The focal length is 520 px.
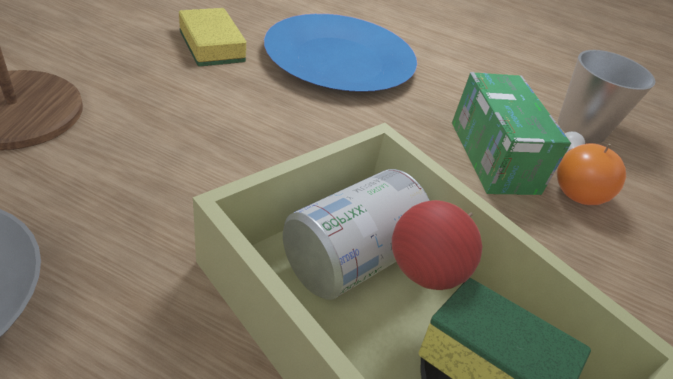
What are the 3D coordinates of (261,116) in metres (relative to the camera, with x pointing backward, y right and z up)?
(-0.595, -0.087, 0.085)

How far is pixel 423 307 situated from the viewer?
0.43 m

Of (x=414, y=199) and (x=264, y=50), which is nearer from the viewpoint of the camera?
(x=414, y=199)

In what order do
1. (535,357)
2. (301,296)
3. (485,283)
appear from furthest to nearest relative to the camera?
(485,283) → (301,296) → (535,357)

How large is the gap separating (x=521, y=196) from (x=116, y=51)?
1.703ft

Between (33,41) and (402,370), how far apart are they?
587 millimetres

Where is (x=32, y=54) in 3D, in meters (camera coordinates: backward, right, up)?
(-0.617, -0.364, 0.161)

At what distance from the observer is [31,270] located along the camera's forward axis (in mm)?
370

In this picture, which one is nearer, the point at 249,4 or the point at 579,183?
the point at 579,183

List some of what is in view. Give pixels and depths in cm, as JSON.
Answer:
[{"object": "sponge", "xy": [212, 37], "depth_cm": 65.1}, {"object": "plate", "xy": [340, 52], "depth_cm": 72.8}, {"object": "cup", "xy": [601, 97], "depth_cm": 60.9}, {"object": "box", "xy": [508, 134], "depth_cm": 51.1}]

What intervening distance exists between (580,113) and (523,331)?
0.40 meters

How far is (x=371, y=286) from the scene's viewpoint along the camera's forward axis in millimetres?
436

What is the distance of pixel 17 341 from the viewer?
35.9 centimetres

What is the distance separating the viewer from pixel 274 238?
459 millimetres

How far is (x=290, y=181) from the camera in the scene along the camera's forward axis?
42.8 centimetres

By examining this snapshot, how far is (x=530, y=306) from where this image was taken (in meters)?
0.41

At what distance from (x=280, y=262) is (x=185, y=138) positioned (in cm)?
19.2

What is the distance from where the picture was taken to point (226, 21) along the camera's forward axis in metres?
0.69
